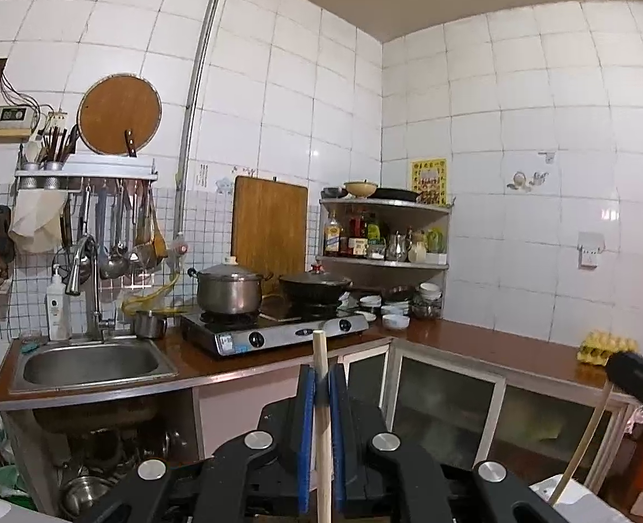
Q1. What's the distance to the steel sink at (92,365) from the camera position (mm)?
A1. 831 mm.

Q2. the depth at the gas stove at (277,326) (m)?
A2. 1.157 m.

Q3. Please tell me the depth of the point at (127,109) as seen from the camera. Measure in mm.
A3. 1141 mm.

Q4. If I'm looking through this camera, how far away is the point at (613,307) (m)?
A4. 1.161 m.

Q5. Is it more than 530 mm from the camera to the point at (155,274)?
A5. Yes.

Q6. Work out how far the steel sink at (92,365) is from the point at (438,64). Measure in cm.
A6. 239.8 cm.

